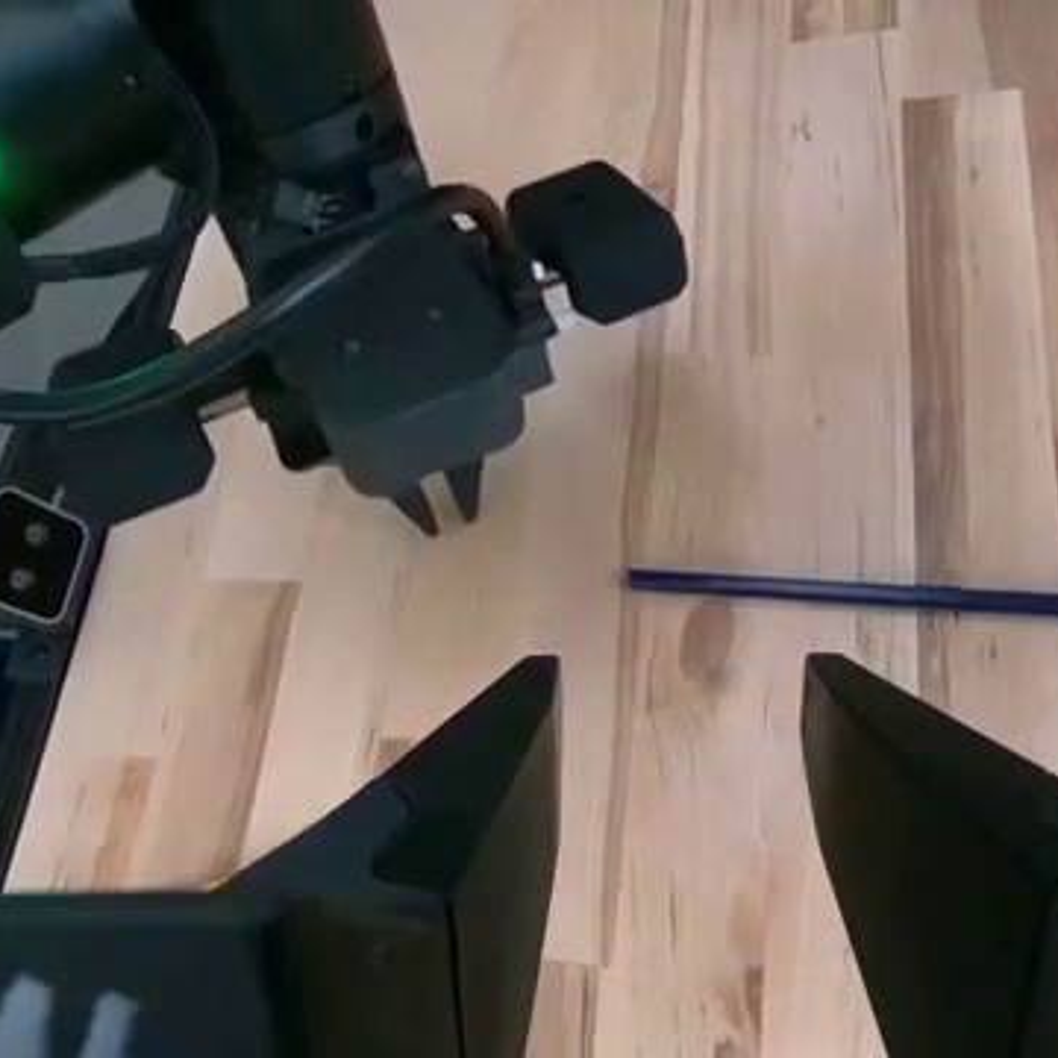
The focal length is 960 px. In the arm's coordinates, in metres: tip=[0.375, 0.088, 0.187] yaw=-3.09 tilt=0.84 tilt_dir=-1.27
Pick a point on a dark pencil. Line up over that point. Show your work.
Dark pencil: at (665, 583)
Where the gripper would land: (809, 873)
Error right in the picture ≈ -0.039 m
Error up in the picture ≈ 0.093 m
Picture right, in the arm's axes = (cos(yaw), sin(yaw)) = (cos(-3.09), sin(-3.09)) = (-0.999, -0.052)
Picture up, in the arm's axes = (-sin(yaw), cos(yaw)) = (0.052, -0.999)
Move = error right × picture right + error up × picture up = -0.039 × (-0.999, -0.052) + 0.093 × (0.052, -0.999) = (0.044, -0.091) m
Goal = tip + move = (0.375, 0.088) + (0.044, -0.091) = (0.419, -0.003) m
Distance to move = √(0.044² + (-0.091)²) = 0.101 m
Lined up to begin with (within 0.02 m)? 0.101 ≥ 0.02, so no
